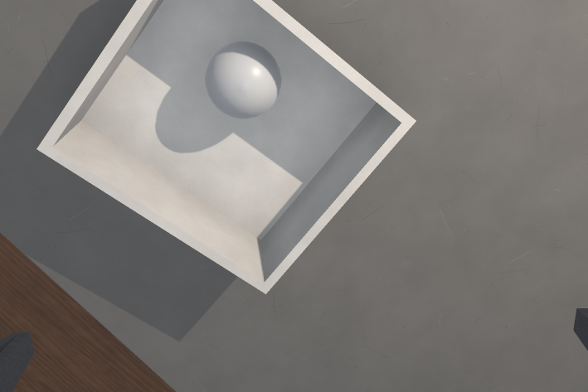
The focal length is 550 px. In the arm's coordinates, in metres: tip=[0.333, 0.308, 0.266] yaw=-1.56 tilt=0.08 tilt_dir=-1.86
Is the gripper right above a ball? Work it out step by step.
Ball: pixel (243, 79)
Where the gripper would land: (257, 77)
Error right in the picture ≈ -0.010 m
Error up in the picture ≈ -0.001 m
Picture right, in the arm's axes = (cos(yaw), sin(yaw)) = (cos(-1.56), sin(-1.56)) = (0.011, -1.000)
Picture up, in the arm's axes = (-sin(yaw), cos(yaw)) = (1.000, 0.011)
Move = error right · picture right + error up · picture up = -0.010 · (0.011, -1.000) + (-0.001) · (1.000, 0.011) = (-0.001, 0.010) m
Goal = tip + move = (0.333, 0.308) + (-0.001, 0.010) = (0.332, 0.318) m
Distance to move = √((-0.001)² + 0.010²) = 0.010 m
Lined up (within 0.02 m)? 0.010 < 0.02, so yes
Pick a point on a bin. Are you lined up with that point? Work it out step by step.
Bin: pixel (216, 157)
Where the gripper would land: (257, 77)
Error right in the picture ≈ -0.038 m
Error up in the picture ≈ -0.074 m
Picture right, in the arm's axes = (cos(yaw), sin(yaw)) = (cos(-1.56), sin(-1.56)) = (0.011, -1.000)
Picture up, in the arm's axes = (-sin(yaw), cos(yaw)) = (1.000, 0.011)
Move = error right · picture right + error up · picture up = -0.038 · (0.011, -1.000) + (-0.074) · (1.000, 0.011) = (-0.074, 0.037) m
Goal = tip + move = (0.333, 0.308) + (-0.074, 0.037) = (0.259, 0.345) m
Distance to move = √((-0.074)² + 0.037²) = 0.083 m
Lined up (within 0.02 m)? 0.083 ≥ 0.02, so no
